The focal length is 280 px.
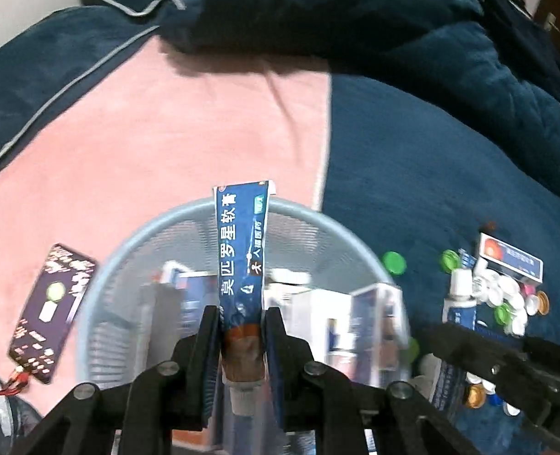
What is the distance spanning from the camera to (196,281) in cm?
19.2

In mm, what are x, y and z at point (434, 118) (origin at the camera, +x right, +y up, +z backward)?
(320, 224, -484)

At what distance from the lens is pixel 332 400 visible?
0.064 meters

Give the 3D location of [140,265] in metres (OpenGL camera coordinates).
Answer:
(-0.113, -0.030, -0.207)

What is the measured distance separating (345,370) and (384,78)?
573 millimetres

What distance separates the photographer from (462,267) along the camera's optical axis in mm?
310

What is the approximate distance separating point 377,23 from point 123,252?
513 millimetres

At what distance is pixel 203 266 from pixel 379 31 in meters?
0.490

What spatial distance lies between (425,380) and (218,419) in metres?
0.214

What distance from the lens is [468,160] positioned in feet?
1.436

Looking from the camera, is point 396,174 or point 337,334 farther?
point 396,174

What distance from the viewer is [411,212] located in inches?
14.07

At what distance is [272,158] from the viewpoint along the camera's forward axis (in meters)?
0.366

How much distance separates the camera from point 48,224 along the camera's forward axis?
10.22 inches

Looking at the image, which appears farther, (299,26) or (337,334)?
(299,26)

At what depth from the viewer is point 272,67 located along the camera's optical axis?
48.3cm

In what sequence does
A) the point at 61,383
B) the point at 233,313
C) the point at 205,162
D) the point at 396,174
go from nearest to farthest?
the point at 233,313, the point at 61,383, the point at 205,162, the point at 396,174

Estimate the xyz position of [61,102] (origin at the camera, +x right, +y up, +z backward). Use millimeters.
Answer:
(-374, 232, -351)

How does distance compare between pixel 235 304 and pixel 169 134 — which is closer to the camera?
pixel 235 304

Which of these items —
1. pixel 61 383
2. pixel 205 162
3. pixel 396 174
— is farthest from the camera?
pixel 396 174

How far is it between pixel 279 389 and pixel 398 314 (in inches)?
5.85

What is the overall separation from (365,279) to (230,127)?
28.7 cm

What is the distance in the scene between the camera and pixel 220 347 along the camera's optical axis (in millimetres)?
104
